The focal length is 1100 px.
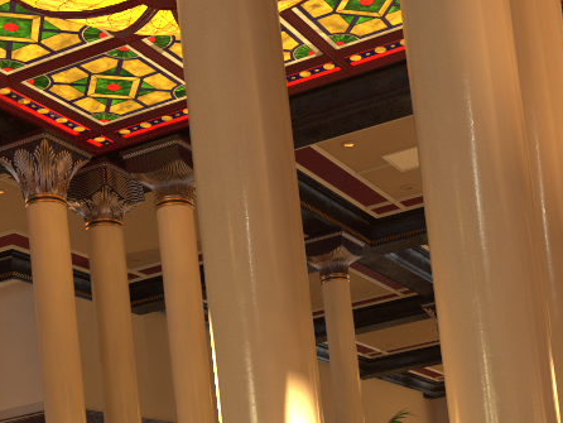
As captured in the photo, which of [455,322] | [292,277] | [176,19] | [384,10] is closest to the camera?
[455,322]

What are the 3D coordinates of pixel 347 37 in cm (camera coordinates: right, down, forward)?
(57, -145, 1018)

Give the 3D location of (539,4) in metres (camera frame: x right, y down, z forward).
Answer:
(0.98, -0.78, 4.45)

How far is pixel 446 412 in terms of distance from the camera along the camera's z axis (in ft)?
86.4

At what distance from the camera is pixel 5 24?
31.7 feet

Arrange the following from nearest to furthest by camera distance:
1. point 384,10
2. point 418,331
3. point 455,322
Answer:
1. point 455,322
2. point 384,10
3. point 418,331

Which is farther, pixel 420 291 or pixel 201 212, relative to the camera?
pixel 420 291

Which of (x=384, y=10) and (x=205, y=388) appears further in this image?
(x=205, y=388)

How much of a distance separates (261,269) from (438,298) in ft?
2.08

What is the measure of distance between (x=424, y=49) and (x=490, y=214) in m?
0.58

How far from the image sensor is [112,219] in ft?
37.8

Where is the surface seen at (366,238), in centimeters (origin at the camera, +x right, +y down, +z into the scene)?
(108, 32, 1460)

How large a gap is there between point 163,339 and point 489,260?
46.3 feet

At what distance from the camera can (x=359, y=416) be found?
13420mm

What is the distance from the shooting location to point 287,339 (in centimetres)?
370

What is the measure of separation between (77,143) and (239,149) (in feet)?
26.2

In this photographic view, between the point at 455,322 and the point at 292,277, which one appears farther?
the point at 292,277

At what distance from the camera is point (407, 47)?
3749 mm

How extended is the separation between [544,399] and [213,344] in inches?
46.1

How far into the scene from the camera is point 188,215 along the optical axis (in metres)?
11.1

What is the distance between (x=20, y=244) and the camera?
14448 mm

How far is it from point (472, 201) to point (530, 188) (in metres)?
0.23

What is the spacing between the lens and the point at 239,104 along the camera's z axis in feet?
13.0
